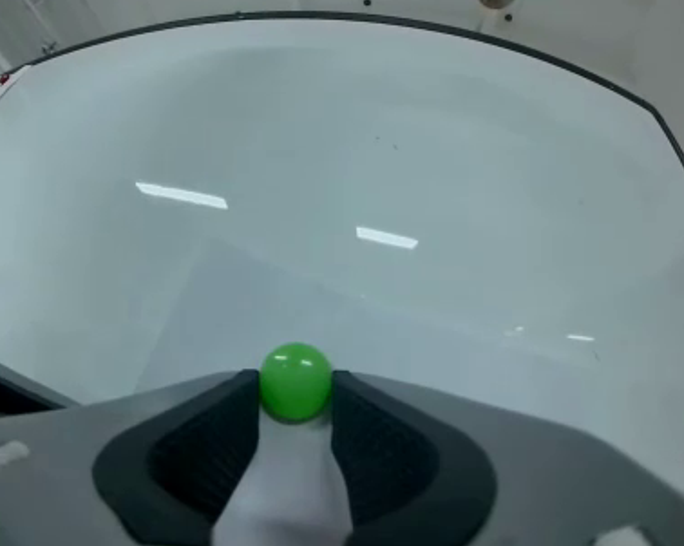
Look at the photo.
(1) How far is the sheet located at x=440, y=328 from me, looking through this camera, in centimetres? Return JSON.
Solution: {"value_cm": 12.2}
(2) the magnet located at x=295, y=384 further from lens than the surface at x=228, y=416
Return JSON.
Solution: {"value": true}
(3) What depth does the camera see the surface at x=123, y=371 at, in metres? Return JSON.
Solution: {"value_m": 0.101}
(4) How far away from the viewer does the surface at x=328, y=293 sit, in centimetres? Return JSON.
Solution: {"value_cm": 12.3}
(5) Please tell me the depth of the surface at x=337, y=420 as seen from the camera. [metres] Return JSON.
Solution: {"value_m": 0.108}
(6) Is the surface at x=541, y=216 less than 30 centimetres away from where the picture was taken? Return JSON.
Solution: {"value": true}
